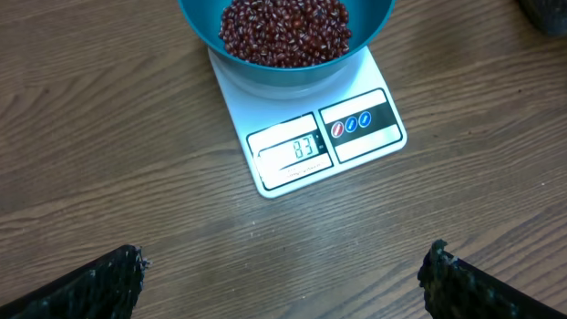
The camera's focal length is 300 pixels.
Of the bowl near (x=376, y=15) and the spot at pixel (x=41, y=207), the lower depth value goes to the bowl near (x=376, y=15).
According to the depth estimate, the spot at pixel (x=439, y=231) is 277 mm from the camera.
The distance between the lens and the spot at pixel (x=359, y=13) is 265 mm.
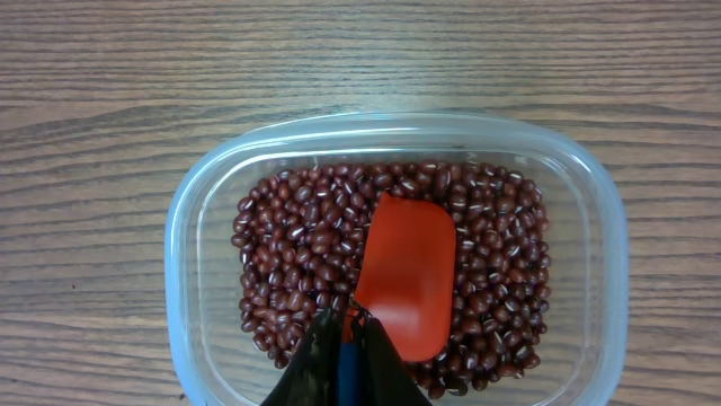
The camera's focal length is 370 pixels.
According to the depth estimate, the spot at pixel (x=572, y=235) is 190 mm from the camera.
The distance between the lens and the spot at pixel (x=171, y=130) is 199 mm.
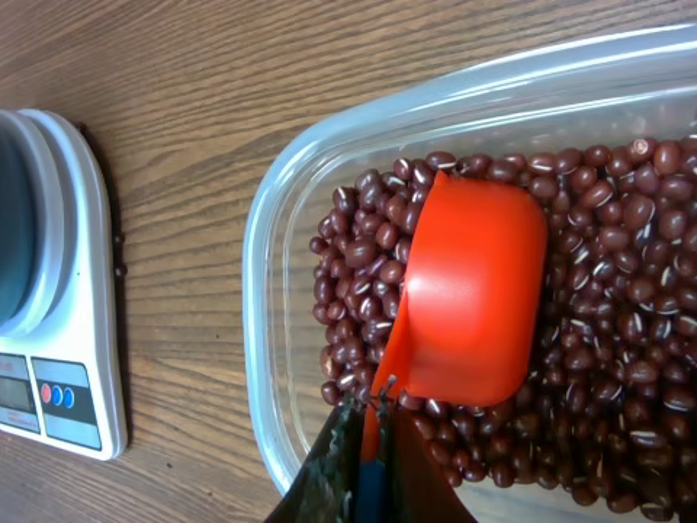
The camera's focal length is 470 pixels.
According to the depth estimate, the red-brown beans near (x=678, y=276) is 106 mm from the camera.
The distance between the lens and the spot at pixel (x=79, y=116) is 325 mm.
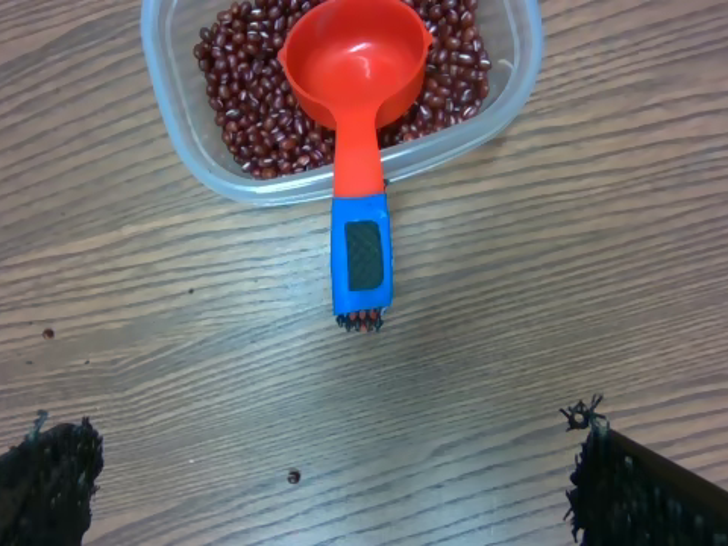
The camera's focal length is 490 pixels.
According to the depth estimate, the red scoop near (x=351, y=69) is 242 mm from the camera.
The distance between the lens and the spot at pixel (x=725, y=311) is 274 mm.
